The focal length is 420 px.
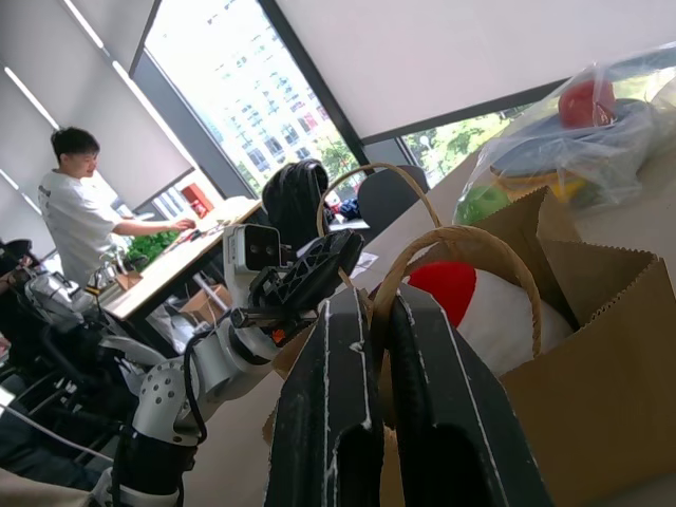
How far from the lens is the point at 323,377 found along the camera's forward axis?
0.065 metres

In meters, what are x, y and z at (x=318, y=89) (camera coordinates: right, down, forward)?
(-0.050, -0.560, 1.415)

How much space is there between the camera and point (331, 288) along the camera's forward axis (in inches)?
12.48

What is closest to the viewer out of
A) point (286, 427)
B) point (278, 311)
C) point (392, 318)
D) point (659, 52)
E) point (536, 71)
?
point (286, 427)

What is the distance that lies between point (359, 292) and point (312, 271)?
0.727 feet

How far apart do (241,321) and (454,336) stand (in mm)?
262

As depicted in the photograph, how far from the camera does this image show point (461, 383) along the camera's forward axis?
64mm

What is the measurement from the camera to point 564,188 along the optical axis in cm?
45.9

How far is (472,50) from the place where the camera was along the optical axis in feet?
2.945

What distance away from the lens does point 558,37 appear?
748 millimetres

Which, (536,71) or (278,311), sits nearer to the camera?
(278,311)

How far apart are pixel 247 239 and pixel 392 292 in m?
0.297

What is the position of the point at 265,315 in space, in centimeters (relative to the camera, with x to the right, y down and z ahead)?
(-5.2, 4.7, 31.9)

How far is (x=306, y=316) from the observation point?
0.326 metres

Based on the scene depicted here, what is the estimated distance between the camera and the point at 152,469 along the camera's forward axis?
0.358 m

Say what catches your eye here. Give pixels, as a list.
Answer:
- person [79, 217]

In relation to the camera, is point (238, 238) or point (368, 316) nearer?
point (368, 316)

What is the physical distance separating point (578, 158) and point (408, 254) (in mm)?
422
